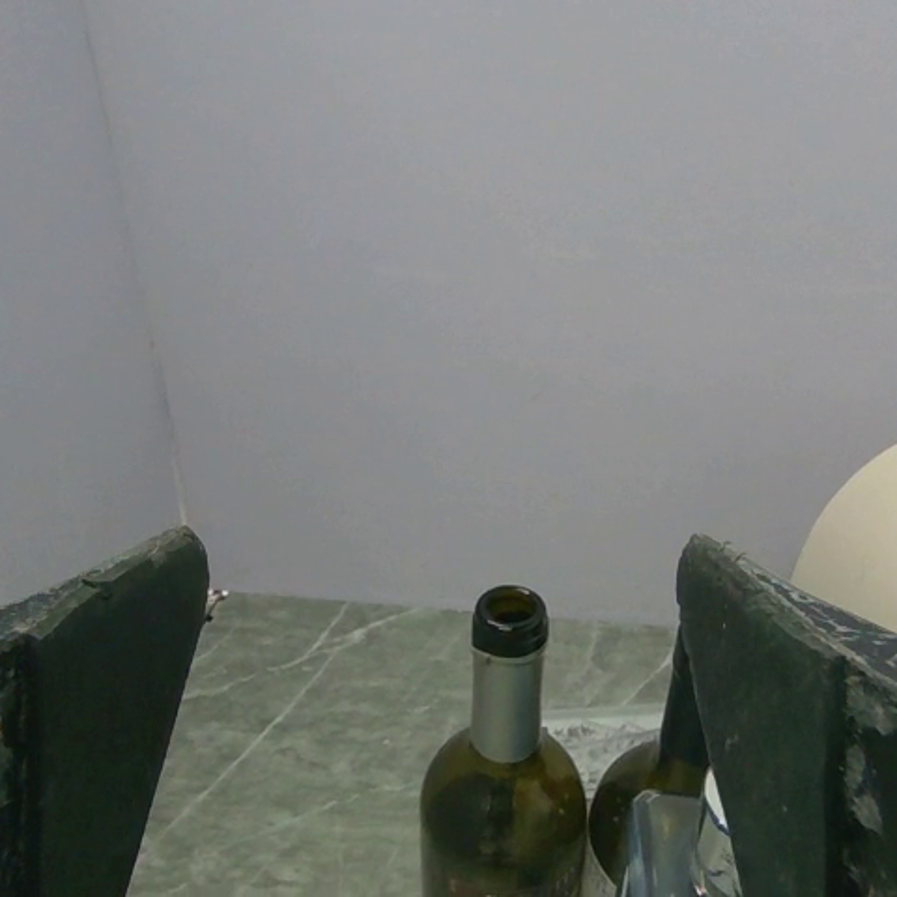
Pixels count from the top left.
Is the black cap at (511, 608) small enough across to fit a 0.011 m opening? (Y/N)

N.

